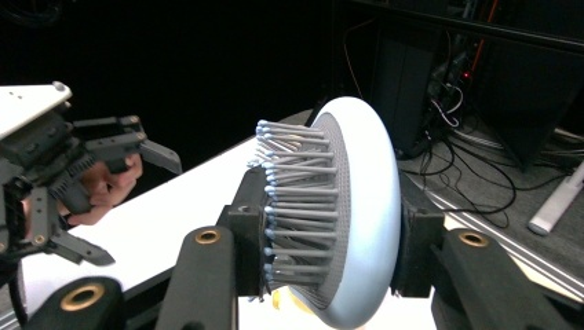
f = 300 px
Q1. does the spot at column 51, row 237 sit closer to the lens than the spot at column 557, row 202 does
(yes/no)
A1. Yes

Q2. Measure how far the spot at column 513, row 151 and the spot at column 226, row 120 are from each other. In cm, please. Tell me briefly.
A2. 131 centimeters

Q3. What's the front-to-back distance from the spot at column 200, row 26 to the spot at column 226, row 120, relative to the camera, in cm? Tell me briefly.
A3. Roughly 23 centimeters farther from the camera.

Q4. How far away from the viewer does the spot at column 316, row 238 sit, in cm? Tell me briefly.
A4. Somewhere near 8 centimeters.

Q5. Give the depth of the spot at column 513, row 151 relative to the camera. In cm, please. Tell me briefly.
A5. 137 centimeters or so.

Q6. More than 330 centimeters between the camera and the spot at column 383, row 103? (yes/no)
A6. No

